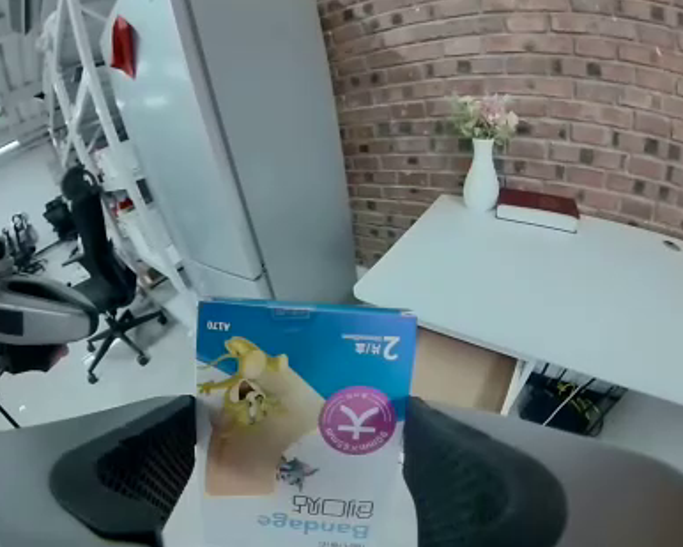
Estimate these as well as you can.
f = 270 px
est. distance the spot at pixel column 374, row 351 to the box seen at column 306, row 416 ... 3.3 centimeters
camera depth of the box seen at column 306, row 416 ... 8.9 centimeters
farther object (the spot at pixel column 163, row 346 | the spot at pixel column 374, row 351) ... the spot at pixel column 163, row 346
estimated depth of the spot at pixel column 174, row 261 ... 106.4 centimeters
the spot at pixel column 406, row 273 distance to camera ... 59.3 centimeters
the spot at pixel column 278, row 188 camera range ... 76.0 centimeters
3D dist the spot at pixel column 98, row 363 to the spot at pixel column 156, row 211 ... 120.8 centimeters
